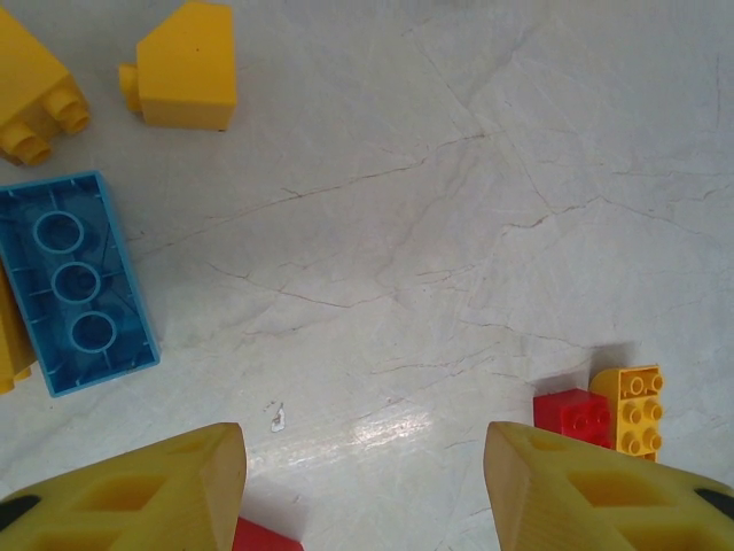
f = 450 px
If a divider is placed between the yellow brick at (631, 389) and the yellow lego at (181, 85), on which side of it in the image does the yellow brick at (631, 389) end up, left or right?
a. left b. right
b
To stop the yellow brick at (631, 389) from being pushed sideways into the yellow lego at (181, 85), which side of the yellow brick at (631, 389) should a stopper go on, right or left, as the camera sees it?
a. right b. left
b
In an upside-down mirrored copy of this picture, flipped only top to bottom, which half holds the blue lego at (62, 240): right or left?
a. left b. right
a
Which answer, left or right, is the true side of the gripper where the blue lego at (62, 240) sits in the camera view?
a. left b. right
a
